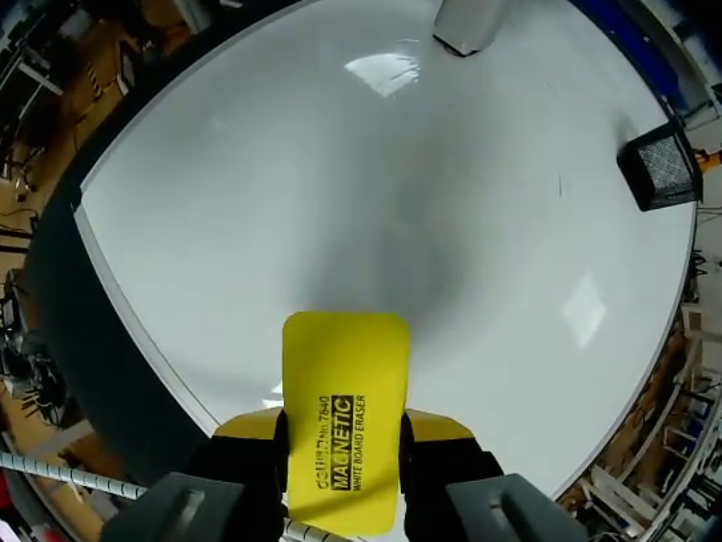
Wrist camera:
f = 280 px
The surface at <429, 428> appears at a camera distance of 0.084m.
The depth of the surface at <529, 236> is 0.186m.
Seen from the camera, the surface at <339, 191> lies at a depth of 0.181m.
